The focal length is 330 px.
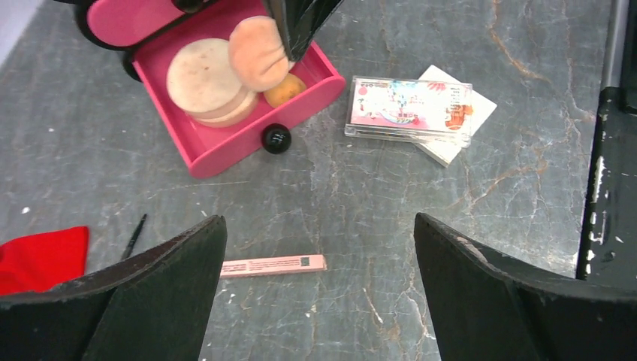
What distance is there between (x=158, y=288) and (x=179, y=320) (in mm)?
19

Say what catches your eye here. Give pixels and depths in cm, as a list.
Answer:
- white card [482, 112]: 31.6 cm
- red-patterned packet [409, 110]: 30.9 cm
- pink drawer [218, 147]: 30.1 cm
- pink stick [274, 265]: 29.1 cm
- tabletop [361, 226]: 31.3 cm

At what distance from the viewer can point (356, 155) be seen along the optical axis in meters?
0.334

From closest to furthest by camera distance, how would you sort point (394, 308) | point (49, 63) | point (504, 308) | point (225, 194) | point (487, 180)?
point (504, 308) → point (394, 308) → point (487, 180) → point (225, 194) → point (49, 63)

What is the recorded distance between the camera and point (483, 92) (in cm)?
33.7

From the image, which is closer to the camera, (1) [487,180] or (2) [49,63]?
(1) [487,180]

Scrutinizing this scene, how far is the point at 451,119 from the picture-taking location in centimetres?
30.2

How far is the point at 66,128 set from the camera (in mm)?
386

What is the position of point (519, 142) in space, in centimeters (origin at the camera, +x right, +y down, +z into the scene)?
(19.3, -3.8, 31.8)

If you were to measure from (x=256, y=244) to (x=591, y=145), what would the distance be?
1.108 ft

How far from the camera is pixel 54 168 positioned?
1.218 feet

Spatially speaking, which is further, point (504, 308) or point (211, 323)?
point (211, 323)

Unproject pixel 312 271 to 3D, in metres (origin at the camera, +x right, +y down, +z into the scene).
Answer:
(-0.010, 0.082, 0.297)

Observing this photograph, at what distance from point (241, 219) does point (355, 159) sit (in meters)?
0.130

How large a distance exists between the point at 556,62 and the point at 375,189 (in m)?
0.235

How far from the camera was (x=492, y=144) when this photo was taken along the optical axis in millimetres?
321

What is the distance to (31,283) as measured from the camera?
1.062ft

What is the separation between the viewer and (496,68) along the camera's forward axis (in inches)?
13.51
